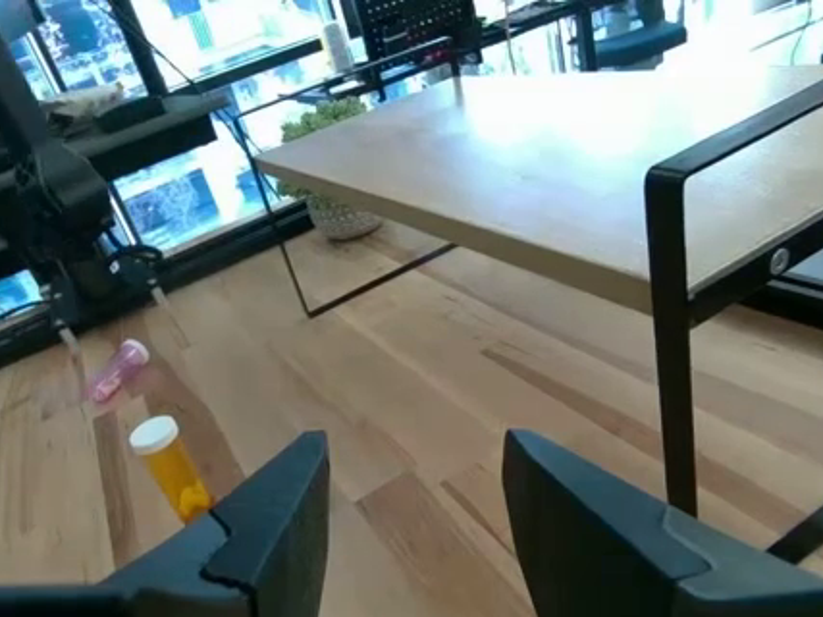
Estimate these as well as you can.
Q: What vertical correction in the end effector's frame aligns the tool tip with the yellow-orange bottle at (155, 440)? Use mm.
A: 113 down
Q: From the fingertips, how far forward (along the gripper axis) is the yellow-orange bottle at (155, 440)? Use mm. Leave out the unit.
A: 207
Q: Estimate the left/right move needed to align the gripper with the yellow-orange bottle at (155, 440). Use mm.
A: 128 to the left
